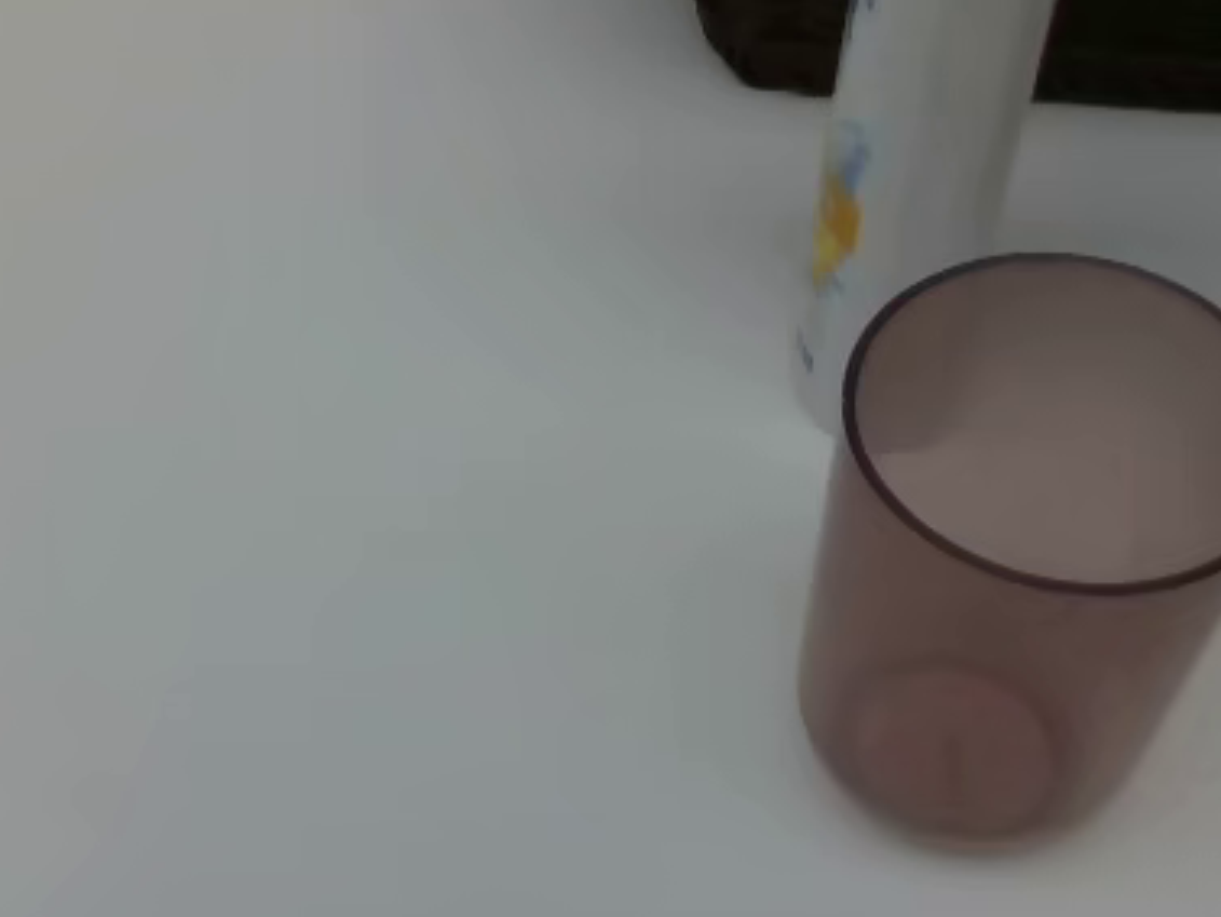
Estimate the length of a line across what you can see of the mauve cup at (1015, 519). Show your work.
Actual size ≈ 10.7 cm
Edges: (855, 789), (1159, 280)
Apparent size = √((1159 − 855)² + (789 − 280)²) = 593 px
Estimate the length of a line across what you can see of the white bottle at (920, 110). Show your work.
Actual size ≈ 3.7 cm
Edges: (837, 96), (1019, 127)
Apparent size = √((1019 − 837)² + (127 − 96)²) = 185 px
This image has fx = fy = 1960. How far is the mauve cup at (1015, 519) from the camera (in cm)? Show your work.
Distance = focal length × actual size / apparent size = 1960 × 10.7 / 593 = 35.4 cm
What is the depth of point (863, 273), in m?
0.416
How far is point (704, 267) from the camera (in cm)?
47.6
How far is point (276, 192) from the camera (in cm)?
49.7
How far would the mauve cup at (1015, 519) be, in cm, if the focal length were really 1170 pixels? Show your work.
Distance = focal length × actual size / apparent size = 1170 × 10.7 / 593 = 21.1 cm
